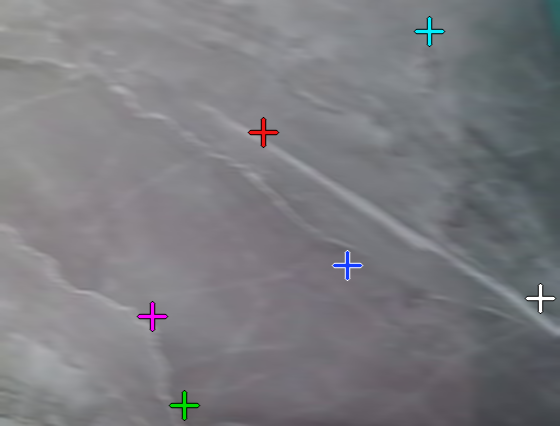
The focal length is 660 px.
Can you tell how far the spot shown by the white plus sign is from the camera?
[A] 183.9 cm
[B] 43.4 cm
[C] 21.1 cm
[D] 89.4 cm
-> C
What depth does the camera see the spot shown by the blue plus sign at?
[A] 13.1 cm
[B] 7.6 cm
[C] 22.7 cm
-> C
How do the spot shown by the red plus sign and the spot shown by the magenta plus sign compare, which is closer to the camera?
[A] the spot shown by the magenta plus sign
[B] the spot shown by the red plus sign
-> A
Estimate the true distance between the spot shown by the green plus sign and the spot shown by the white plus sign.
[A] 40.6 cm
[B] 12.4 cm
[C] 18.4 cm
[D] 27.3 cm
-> B
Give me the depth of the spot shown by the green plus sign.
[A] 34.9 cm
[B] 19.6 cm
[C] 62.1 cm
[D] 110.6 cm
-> B
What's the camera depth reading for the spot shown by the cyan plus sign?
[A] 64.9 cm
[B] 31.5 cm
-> B
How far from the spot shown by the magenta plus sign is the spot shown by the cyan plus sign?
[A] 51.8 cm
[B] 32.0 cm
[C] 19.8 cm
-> C
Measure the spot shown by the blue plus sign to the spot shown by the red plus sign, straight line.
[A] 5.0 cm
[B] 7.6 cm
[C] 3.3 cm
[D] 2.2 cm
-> B
